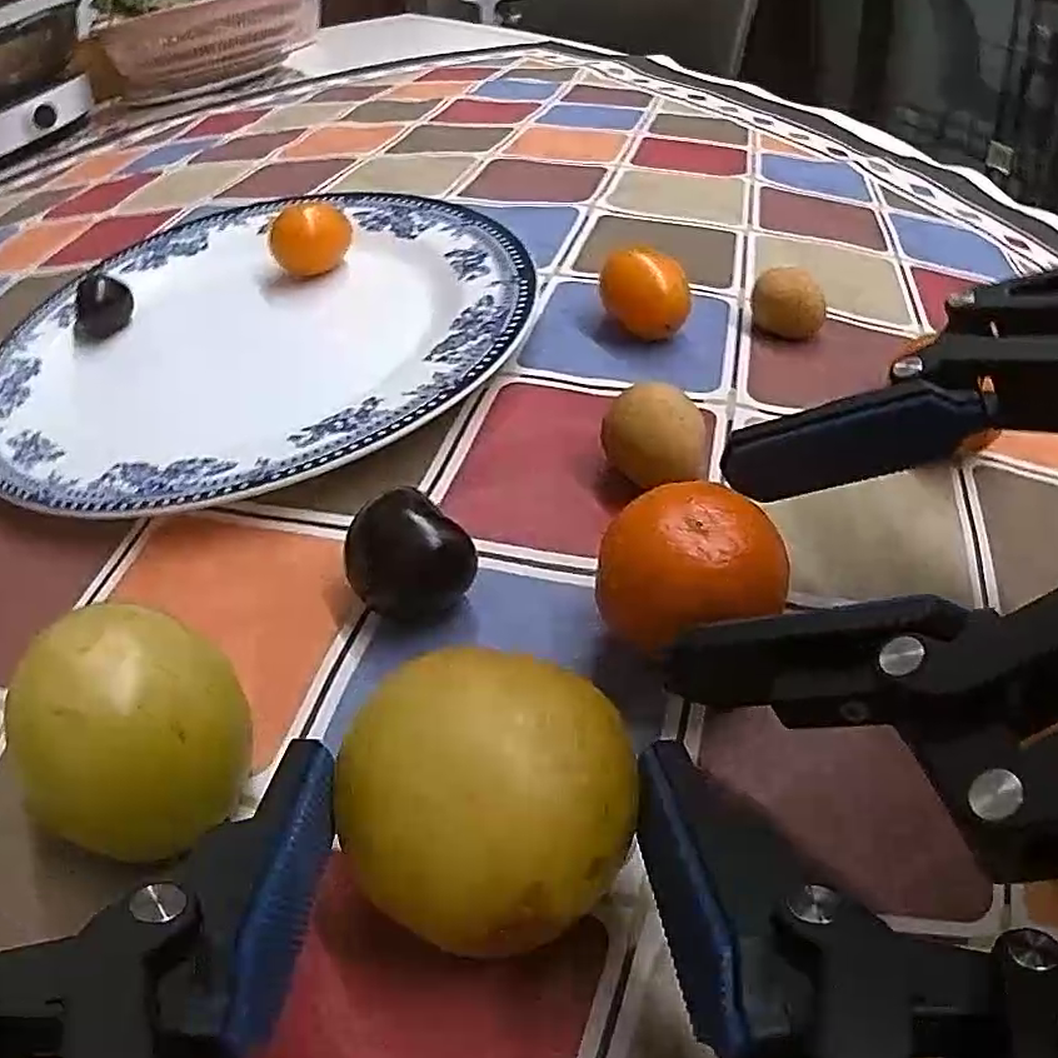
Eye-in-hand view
Q: Getting the yellow fruit near (482,783) to the blue-and-white plate near (239,382) means moving it which way on screen, right or left?
A: left
Q: How do I get the yellow fruit near (482,783) to the location of the orange near (690,552)? Answer in camera directions: left/right, up/down, forward/back. Report lengths in centimetres. Use signs: + is right and down and forward.
A: 3.9, -3.1, 4.1
Q: Suppose the blue-and-white plate near (239,382) doesn't move. Would the yellow fruit near (482,783) have to travel farther from the camera or closer to the camera to reach it?
A: farther
